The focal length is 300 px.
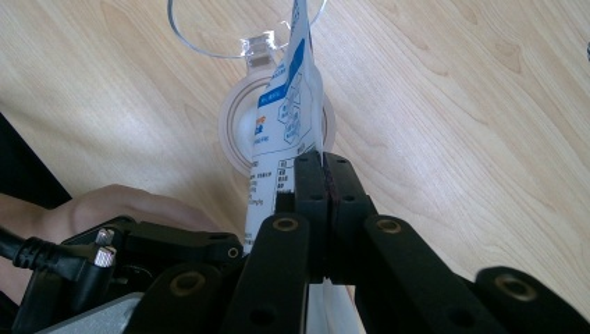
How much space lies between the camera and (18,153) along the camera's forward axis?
288 mm

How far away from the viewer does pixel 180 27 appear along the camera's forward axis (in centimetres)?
29.1

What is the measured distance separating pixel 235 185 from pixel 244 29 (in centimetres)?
15.2

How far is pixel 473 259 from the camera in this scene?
0.304m

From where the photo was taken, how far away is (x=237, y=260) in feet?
0.508

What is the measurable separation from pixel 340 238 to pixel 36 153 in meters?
0.329

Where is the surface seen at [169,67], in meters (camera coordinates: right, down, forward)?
(-0.121, -0.096, 0.290)

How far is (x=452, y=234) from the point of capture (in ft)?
0.994

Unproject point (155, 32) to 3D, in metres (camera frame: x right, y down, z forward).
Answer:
(-0.134, -0.130, 0.290)

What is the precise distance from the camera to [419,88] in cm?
30.2

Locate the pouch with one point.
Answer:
(285, 105)

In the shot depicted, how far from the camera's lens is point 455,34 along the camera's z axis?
304mm

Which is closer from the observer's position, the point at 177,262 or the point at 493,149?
the point at 177,262

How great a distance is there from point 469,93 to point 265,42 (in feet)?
0.749

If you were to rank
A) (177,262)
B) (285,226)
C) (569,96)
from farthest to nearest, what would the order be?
1. (569,96)
2. (177,262)
3. (285,226)

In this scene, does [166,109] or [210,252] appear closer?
[210,252]

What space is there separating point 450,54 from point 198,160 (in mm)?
272

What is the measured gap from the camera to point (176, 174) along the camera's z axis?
0.290 metres
